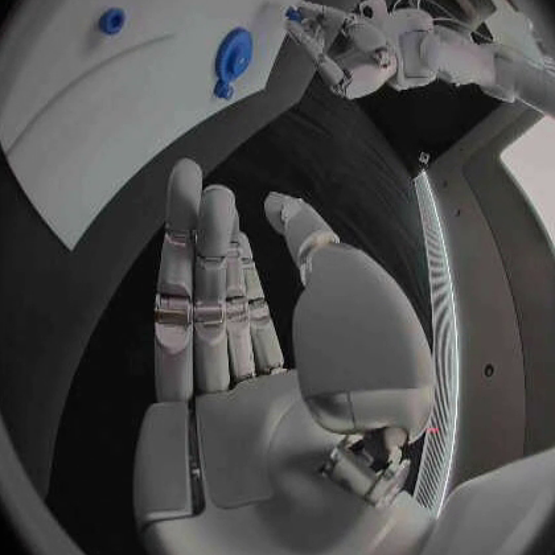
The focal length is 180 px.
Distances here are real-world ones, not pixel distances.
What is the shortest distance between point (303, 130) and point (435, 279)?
64.15 inches

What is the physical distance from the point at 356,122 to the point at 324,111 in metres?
0.595

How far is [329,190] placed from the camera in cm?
109.3

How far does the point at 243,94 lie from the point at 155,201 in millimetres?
212

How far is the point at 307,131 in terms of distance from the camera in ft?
4.082

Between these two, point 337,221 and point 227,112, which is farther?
point 337,221

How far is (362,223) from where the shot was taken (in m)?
1.115

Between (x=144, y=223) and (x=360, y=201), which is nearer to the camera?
(x=144, y=223)

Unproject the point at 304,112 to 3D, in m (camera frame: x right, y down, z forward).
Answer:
(0.238, -1.208, 1.342)

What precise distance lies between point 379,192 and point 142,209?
1.721m

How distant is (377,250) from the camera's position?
1.091 m

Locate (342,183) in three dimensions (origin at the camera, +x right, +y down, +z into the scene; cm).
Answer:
(48.4, -56.2, 118.8)

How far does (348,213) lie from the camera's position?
109.1 centimetres

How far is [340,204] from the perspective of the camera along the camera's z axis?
1.091 m

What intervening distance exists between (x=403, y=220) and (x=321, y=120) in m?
1.112

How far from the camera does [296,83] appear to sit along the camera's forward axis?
448 mm

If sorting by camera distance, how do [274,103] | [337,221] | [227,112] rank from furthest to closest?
1. [337,221]
2. [274,103]
3. [227,112]

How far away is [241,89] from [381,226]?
1307 millimetres

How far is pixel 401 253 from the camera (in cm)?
121.2

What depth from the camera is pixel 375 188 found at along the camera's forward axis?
1.380 meters

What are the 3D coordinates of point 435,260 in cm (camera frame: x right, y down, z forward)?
(159.9, -11.9, 136.2)

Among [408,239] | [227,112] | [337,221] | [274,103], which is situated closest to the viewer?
[227,112]

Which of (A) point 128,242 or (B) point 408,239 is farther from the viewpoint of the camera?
(B) point 408,239
